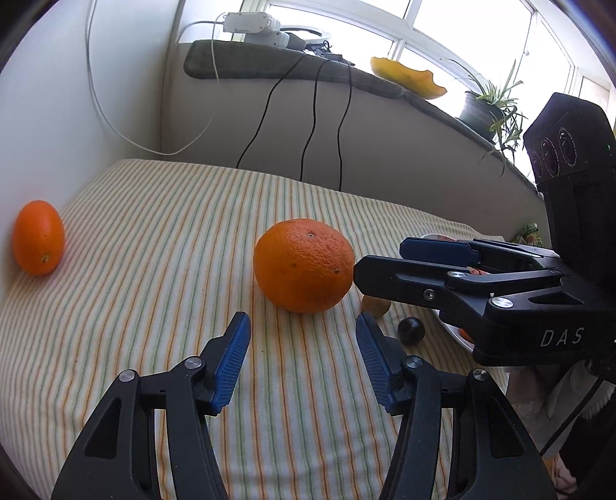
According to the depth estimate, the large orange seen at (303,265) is 142 millimeters from the camera.
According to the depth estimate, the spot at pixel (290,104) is 359 millimeters from the camera.
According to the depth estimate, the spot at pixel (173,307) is 147 millimeters from the camera.
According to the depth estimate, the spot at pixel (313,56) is 307 millimeters from the camera.
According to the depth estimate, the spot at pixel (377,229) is 289 millimeters from the camera.
